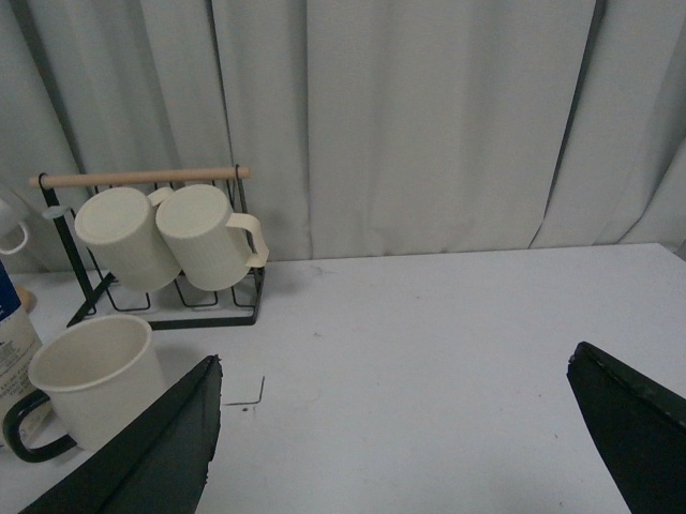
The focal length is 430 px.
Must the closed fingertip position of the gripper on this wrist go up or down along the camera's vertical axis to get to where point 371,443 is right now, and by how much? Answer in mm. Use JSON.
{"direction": "down", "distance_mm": 138}

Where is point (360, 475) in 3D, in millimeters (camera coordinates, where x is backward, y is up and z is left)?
(-349, -176, -14)

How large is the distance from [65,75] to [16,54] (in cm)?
4.5

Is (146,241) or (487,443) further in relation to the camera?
(146,241)

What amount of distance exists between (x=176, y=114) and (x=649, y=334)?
0.607 metres

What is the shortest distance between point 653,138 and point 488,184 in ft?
0.719

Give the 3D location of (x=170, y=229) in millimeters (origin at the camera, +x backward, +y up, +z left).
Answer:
(-420, 32, 170)

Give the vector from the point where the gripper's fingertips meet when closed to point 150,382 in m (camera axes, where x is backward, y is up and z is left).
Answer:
(-0.265, -0.082, 0.174)

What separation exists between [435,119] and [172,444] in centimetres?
51.5

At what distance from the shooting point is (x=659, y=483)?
0.075 m

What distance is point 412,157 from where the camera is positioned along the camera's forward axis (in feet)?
1.812

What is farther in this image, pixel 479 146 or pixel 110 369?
pixel 479 146

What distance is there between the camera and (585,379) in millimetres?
93

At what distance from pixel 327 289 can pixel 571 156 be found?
0.370 m

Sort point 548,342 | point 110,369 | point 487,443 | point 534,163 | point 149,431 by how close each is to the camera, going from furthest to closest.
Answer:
point 534,163 > point 548,342 > point 110,369 > point 487,443 > point 149,431

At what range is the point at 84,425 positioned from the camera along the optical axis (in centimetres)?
34.3

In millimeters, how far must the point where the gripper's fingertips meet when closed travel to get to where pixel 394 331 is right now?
417

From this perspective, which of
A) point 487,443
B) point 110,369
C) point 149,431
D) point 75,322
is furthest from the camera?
point 75,322

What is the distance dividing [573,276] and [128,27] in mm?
634

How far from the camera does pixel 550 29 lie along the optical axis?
0.466 meters

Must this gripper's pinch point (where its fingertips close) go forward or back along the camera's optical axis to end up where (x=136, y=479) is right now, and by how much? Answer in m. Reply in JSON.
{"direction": "back", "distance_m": 0.035}

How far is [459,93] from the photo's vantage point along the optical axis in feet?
1.662

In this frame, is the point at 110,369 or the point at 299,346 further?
the point at 299,346

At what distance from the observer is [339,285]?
0.596 meters

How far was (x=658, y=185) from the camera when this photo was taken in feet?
1.989

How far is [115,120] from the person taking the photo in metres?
0.485

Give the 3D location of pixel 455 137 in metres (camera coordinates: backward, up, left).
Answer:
(-0.539, 0.158, -0.141)
